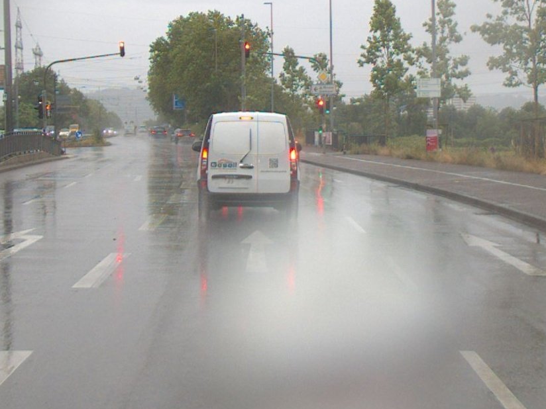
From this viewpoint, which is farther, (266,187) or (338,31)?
(338,31)

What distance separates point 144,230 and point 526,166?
18008mm

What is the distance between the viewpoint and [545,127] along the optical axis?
3549cm

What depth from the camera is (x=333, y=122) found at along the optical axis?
239 ft

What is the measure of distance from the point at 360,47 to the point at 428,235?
1808 cm

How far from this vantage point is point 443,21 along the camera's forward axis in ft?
162

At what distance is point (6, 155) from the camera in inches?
1628

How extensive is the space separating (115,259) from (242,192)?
5502 mm

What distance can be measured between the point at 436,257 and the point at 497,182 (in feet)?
59.0

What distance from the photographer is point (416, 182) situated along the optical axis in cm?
2919

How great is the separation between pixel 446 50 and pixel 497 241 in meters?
35.3

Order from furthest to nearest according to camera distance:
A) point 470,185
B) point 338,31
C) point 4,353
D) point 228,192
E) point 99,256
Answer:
point 338,31, point 470,185, point 228,192, point 99,256, point 4,353

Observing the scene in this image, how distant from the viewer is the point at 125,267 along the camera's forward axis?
1147cm

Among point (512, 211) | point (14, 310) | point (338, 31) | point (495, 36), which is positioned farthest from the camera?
point (338, 31)

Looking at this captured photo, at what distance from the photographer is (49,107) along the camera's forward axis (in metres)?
64.7

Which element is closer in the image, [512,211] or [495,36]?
[512,211]

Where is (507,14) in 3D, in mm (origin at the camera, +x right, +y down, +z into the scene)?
(7838, -6059, 35484)

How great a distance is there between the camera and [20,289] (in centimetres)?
989

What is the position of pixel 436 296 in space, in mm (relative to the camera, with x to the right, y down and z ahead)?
(1510, 807, 9979)

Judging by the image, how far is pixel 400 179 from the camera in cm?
3147

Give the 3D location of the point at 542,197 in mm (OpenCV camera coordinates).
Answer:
(5445, -143, 21732)

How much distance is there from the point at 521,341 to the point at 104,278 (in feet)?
15.1

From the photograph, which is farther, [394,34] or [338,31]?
[338,31]
